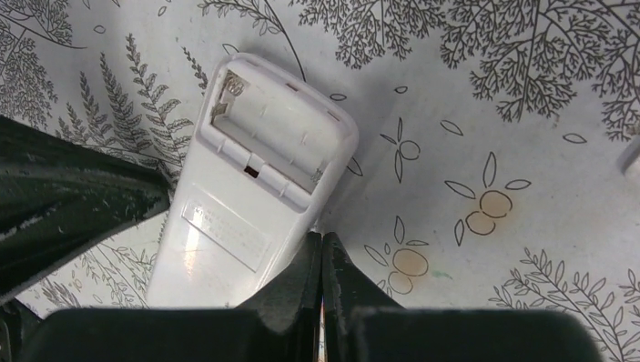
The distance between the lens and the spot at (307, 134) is 12.9 cm.
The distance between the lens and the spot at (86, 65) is 17.7 cm.
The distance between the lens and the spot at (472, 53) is 11.1 cm.
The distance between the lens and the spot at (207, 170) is 14.2 cm.
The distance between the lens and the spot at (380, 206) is 13.8 cm.
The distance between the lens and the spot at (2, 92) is 21.0 cm.
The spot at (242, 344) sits 3.2 cm from the camera.
